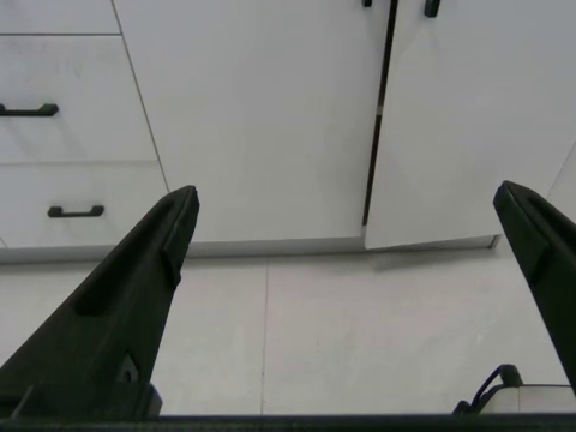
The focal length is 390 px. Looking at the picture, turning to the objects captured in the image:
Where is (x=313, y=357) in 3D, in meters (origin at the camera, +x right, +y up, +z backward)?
(0.053, -0.284, -0.786)

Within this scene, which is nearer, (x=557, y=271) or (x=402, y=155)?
(x=557, y=271)

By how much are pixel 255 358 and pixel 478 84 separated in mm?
649

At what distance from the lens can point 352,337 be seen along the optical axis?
81.1cm

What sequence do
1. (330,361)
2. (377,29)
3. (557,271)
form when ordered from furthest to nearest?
(330,361) > (377,29) > (557,271)

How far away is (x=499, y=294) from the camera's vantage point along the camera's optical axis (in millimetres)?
864

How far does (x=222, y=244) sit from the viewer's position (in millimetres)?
925

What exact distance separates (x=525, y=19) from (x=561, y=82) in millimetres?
137

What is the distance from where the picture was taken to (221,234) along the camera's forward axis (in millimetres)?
851

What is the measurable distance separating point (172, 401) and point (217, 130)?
0.501m

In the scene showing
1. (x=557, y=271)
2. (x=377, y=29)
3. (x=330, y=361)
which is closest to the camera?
(x=557, y=271)

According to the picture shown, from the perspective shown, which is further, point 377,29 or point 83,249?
point 83,249

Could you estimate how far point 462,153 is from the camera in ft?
2.329

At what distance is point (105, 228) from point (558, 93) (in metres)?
0.896

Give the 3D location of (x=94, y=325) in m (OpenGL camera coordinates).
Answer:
(-0.038, -0.022, -0.081)

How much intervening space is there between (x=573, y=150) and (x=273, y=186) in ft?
1.893

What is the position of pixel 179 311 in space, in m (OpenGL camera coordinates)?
(-0.232, -0.207, -0.872)

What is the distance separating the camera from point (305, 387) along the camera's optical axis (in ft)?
2.452

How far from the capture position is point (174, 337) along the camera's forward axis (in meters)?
0.830

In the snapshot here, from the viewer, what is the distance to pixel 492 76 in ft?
2.027

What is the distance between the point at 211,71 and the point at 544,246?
609 mm

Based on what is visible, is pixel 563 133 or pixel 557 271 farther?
pixel 563 133

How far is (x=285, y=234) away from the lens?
0.850 metres
